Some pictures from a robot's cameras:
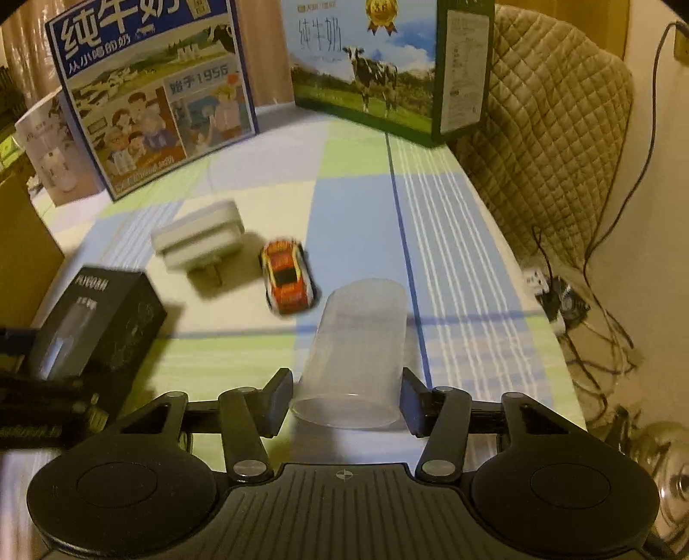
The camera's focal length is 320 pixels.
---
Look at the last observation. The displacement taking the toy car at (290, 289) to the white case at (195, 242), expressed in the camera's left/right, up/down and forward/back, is 63mm left, 30mm up and 7mm back.
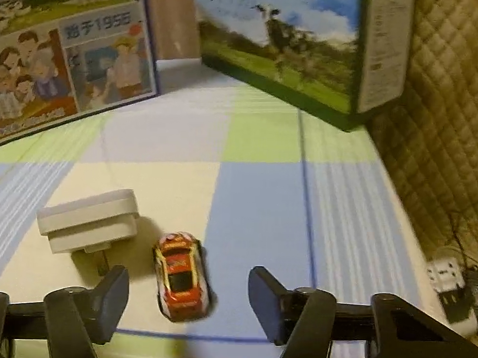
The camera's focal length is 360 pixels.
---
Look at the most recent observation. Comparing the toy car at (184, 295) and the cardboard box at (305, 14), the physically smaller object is the toy car.
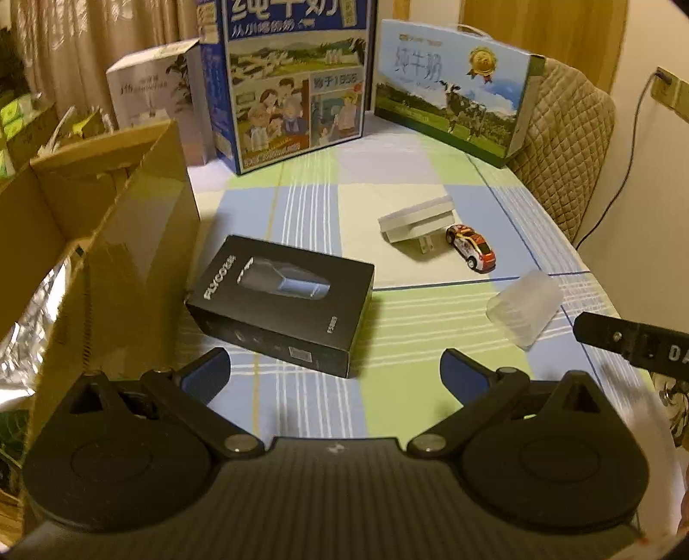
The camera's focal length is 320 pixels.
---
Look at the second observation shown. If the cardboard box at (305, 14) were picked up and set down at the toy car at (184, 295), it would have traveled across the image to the left.
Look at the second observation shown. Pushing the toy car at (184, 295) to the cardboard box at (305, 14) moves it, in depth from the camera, farther
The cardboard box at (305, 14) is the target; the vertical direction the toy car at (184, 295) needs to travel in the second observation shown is up.
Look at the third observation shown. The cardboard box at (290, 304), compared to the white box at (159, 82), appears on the right side in the image.
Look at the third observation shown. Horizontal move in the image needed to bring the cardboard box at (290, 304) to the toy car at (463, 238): right.
